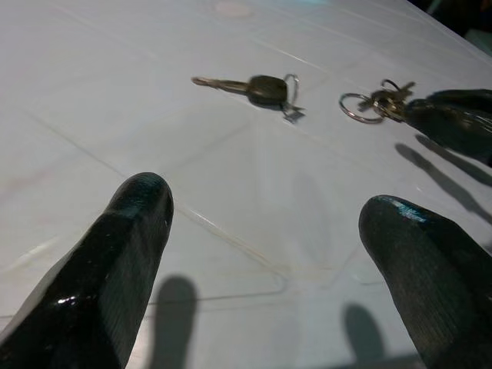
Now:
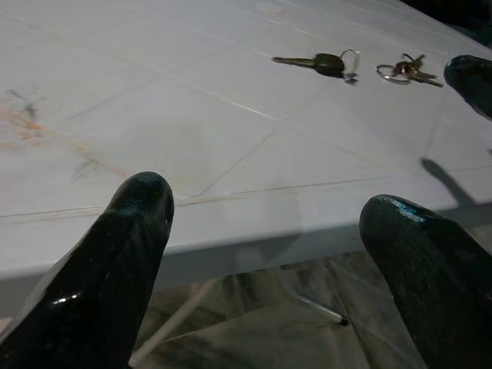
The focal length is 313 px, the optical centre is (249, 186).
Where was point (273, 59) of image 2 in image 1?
[194, 80]
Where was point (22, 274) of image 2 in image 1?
out of view
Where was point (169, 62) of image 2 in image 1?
[33, 79]
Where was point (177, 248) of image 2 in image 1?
out of view
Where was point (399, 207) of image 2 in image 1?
on the gripper
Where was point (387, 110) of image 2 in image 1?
[328, 165]
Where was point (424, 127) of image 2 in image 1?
hidden
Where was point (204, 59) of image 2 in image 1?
[89, 76]
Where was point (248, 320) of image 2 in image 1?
hidden
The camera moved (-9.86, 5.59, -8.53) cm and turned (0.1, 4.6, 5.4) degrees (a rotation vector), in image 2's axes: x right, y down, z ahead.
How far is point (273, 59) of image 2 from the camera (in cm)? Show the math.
In image 1: (194, 80)
Lens distortion: small
Without the rotation = (194, 80) rotated by (-0.1, -4.6, -5.4) degrees = (158, 86)
Parallax in x = 158 - 273 = -115 px
Pixels from centre = 158 - 249 = -91 px
Depth = (focal length * move right - pixels from centre * move ahead) / parallax = (313 * (-9.86) - (-91) * (-8.53)) / (-115) = (-3086.18 - 776.23) / (-115) = -3862.41 / (-115) = 33.6 cm
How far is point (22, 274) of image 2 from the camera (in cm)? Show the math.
In image 1: out of view, so can't triangulate
Estimated depth ~ 13.8 cm
